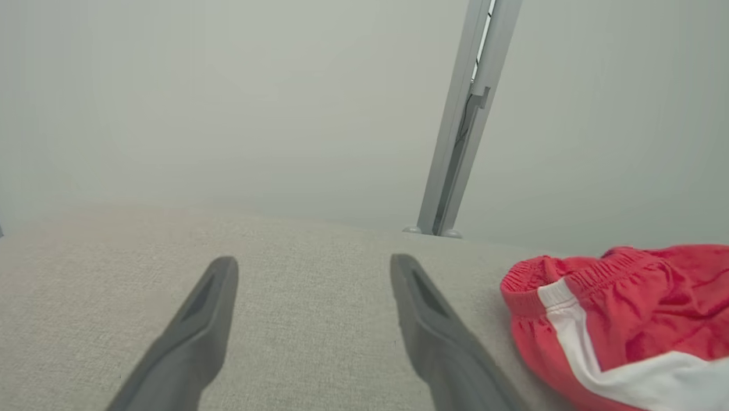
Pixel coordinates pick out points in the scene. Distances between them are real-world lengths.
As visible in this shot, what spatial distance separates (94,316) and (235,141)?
0.478 metres

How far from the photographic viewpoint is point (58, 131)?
2.223ft

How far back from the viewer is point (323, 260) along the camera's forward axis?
1.151 feet

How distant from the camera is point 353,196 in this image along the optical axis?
717 millimetres

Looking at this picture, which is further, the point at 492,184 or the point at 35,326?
the point at 492,184

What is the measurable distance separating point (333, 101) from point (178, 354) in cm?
61.5

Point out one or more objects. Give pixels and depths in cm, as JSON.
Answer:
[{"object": "garment", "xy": [656, 339], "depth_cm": 20.5}]

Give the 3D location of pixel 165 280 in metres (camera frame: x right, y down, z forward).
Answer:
(-0.160, 0.060, 0.289)

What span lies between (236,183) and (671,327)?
0.653 metres

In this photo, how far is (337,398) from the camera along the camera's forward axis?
212 millimetres

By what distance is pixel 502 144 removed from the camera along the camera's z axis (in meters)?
0.679

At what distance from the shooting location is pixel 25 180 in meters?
0.721

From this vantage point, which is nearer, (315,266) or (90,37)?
(315,266)

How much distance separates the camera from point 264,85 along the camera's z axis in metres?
0.640

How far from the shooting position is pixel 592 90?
2.093ft

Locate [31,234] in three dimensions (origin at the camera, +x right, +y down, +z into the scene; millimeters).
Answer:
(-329, 26, 338)

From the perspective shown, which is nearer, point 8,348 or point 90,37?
point 8,348

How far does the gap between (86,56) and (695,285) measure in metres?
0.833
